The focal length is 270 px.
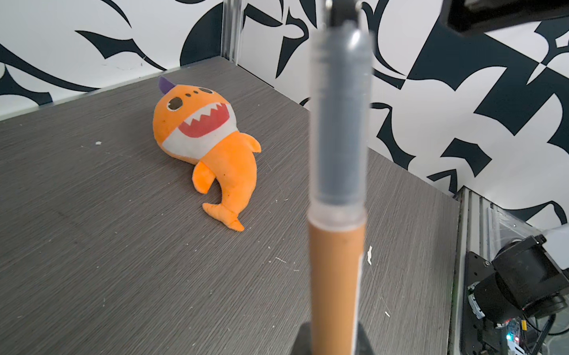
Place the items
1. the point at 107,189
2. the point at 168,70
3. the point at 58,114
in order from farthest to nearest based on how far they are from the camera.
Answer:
1. the point at 168,70
2. the point at 58,114
3. the point at 107,189

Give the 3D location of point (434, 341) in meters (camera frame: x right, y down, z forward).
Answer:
(0.216, 0.222, 0.342)

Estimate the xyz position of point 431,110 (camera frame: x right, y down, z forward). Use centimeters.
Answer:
(34.6, -14.7, 57.7)

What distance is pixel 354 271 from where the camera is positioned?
53 millimetres

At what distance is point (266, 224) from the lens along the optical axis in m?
0.424

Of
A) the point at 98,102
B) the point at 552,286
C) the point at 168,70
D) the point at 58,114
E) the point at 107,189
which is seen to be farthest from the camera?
the point at 168,70

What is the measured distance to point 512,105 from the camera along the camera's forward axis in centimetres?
48.2

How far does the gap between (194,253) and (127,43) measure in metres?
0.442

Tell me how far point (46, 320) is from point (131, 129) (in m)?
0.291

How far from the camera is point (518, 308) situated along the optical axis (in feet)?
1.043

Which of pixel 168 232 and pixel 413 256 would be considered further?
pixel 413 256

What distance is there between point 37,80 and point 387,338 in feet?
2.150

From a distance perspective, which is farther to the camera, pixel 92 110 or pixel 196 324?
pixel 92 110

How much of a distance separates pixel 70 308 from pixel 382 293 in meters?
0.373

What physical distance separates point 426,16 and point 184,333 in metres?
0.642

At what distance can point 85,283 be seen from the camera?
0.327 m

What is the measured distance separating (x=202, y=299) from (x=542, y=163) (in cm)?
69.7

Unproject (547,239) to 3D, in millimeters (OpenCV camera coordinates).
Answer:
(337, 75, 285)

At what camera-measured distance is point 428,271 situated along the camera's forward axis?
0.420 m

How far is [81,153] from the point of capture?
1.469 ft

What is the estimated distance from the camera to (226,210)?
0.400 metres

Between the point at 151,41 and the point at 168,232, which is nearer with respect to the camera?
the point at 168,232

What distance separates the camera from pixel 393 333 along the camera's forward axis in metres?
0.341
